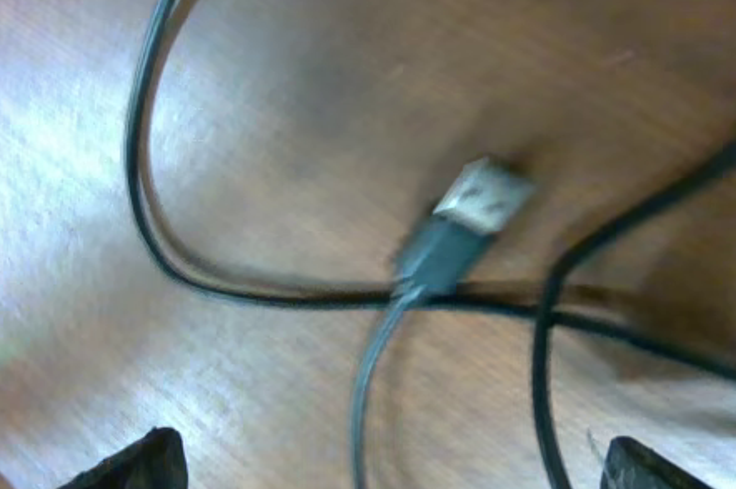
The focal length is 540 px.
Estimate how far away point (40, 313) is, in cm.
19.6
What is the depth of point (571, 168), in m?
0.101
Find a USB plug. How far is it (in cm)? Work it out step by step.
Pixel: (487, 197)
Edges: (417, 286), (505, 170)
Apparent size = √((505 − 417)² + (286 − 170)²) = 146 px
Actual size ≈ 3.1 cm
Depth = focal length × actual size / apparent size = 540 × 3.1 / 146 = 11.5 cm
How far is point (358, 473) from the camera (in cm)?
14.7
